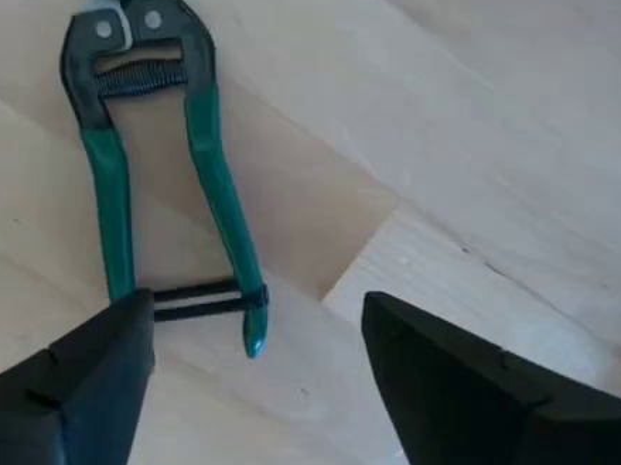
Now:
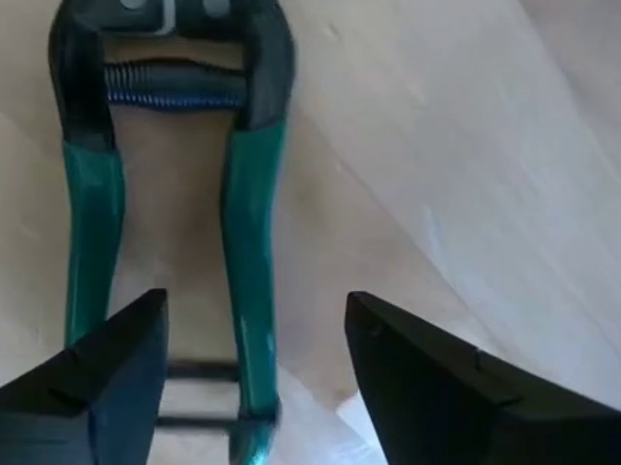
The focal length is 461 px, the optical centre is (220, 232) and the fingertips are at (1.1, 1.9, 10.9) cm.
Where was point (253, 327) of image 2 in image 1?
[232, 235]
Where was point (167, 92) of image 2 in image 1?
[136, 83]
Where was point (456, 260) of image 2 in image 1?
[377, 160]
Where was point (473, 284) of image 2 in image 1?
[397, 177]
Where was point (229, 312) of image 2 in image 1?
[217, 233]
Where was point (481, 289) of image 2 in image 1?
[405, 179]
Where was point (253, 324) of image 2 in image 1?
[236, 234]
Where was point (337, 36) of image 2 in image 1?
[239, 23]
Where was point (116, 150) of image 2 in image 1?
[115, 130]
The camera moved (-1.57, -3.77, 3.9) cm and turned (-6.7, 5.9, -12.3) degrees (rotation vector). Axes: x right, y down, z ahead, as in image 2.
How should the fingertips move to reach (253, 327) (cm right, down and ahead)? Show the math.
Same point in image 1: (232, 235)
Lens distortion: small
Corrected for the turn = (232, 235) rotated by (6.7, -5.9, 12.3) degrees = (190, 179)
Parallax in y = 179 − 327 = -148 px
Pixels from centre = 179 − 232 = -53 px
Depth = (focal length × move down − pixels from centre × move ahead) / parallax = (461 × (-3.77) − (-53) × 3.9) / (-148) = (-1737.97 − (-206.7)) / (-148) = -1531.27 / (-148) = 10.3 cm
Right of the camera = (x − centre x) × depth / focal length = (253 − 220) × 10.3 / 461 = 0.7 cm
Down from the camera = (y − centre y) × depth / focal length = (327 − 232) × 10.3 / 461 = 2.1 cm
From the fingertips = (right, down, depth) − fingertips = (0.7, 2.1, 10.3) − (1.1, 1.9, 10.9) = (-0.4, 0.2, -0.6) cm
Between the fingers? yes
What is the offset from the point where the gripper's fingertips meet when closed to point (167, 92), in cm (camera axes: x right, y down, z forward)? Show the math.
Same point in image 1: (136, 83)
Lens distortion: small
Corrected for the turn = (136, 83) rotated by (6.7, -5.9, 12.3) degrees = (123, -4)
Parallax in y = -4 − 92 = -96 px
Pixels from centre = -4 − 232 = -236 px
Depth = (focal length × move down − pixels from centre × move ahead) / parallax = (461 × (-3.77) − (-236) × 3.9) / (-96) = (-1737.97 − (-920.4)) / (-96) = -817.57 / (-96) = 8.5 cm
Right of the camera = (x − centre x) × depth / focal length = (167 − 220) × 8.5 / 461 = -1.0 cm
Down from the camera = (y − centre y) × depth / focal length = (92 − 232) × 8.5 / 461 = -2.6 cm
From the fingertips = (right, down, depth) − fingertips = (-1.0, -2.6, 8.5) − (1.1, 1.9, 10.9) = (-2.1, -4.5, -2.4) cm
Between the fingers? no
